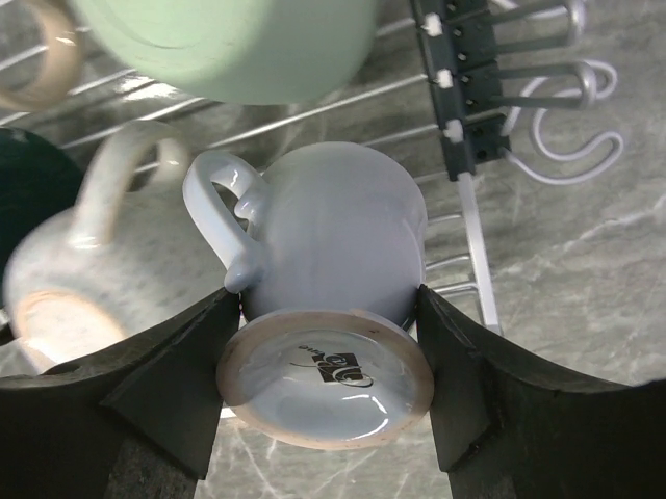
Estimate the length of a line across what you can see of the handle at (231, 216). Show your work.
Physical size ≈ 2.5 cm
Opposite edges: (200, 232), (266, 200)
Size in pixels = √((266 − 200)² + (232 − 200)²) = 73 px
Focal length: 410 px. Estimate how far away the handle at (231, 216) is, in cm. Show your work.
Depth = focal length × physical size ÷ size in pixels = 410 × 2.5 ÷ 73 = 14.0 cm
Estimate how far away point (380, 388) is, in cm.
12.4
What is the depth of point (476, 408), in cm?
8.1
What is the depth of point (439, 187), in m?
0.251
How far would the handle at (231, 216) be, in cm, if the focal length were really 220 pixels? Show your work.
Depth = focal length × physical size ÷ size in pixels = 220 × 2.5 ÷ 73 = 7.5 cm
